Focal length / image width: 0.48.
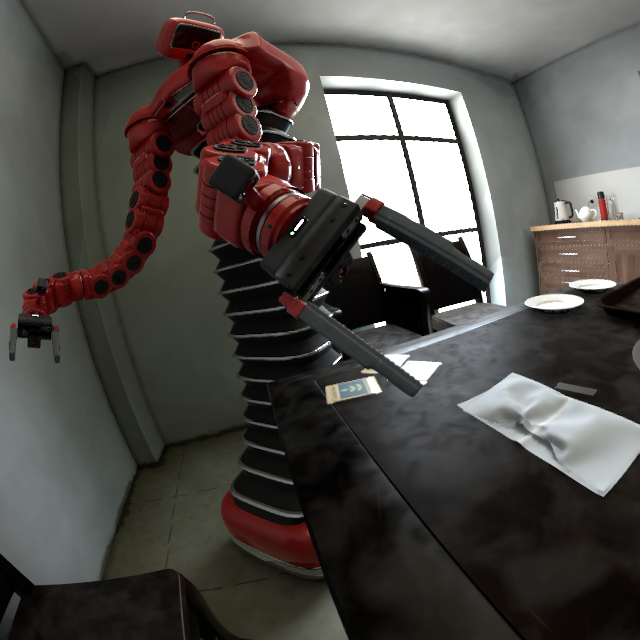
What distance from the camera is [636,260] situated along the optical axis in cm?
136.9

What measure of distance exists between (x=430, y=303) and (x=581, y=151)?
2.35 m

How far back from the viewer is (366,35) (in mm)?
1611

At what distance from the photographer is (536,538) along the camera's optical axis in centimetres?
11.3

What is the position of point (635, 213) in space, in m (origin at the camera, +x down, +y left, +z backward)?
(-0.924, -2.737, -1.555)

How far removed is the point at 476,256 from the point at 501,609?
113.73 inches

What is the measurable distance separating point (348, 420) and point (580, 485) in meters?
0.23

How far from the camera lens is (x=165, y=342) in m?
1.67

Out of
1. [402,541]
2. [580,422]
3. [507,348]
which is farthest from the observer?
[507,348]

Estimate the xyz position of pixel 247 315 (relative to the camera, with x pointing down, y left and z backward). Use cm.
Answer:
(-1.3, 21.1, -88.3)

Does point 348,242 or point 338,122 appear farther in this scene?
point 338,122

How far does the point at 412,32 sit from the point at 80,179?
8.235 ft

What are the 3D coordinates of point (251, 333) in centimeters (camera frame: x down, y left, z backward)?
(3.9, 20.0, -88.8)

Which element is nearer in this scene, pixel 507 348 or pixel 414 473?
pixel 414 473

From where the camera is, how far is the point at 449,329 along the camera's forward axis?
21.38 inches

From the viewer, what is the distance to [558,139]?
2072mm

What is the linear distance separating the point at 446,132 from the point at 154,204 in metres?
2.64

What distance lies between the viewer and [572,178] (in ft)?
6.91

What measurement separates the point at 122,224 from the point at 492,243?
286.0 cm

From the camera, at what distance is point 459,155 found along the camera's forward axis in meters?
2.37

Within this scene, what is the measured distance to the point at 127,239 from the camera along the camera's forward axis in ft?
2.40

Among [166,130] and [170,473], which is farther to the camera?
[170,473]

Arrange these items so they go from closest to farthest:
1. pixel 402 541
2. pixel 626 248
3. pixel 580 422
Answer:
1. pixel 402 541
2. pixel 580 422
3. pixel 626 248
